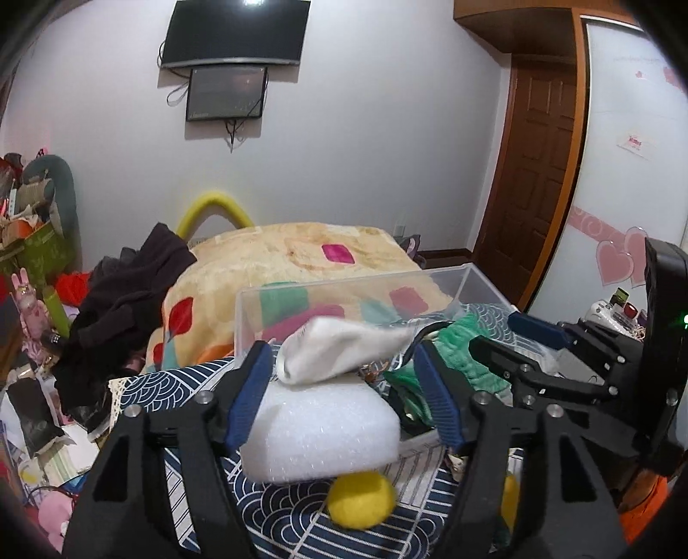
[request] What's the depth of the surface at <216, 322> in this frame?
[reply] 468 mm
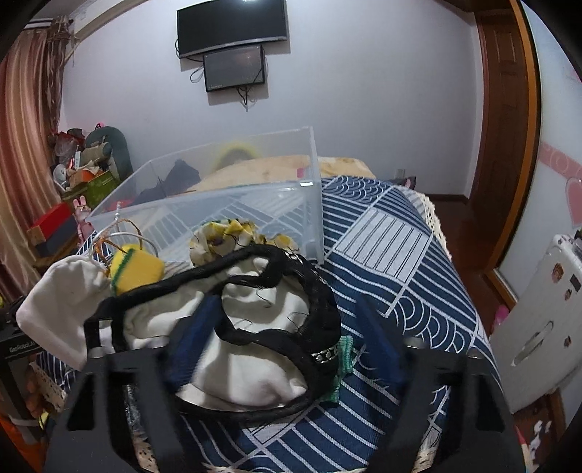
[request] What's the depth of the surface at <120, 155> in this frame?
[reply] 1271 mm
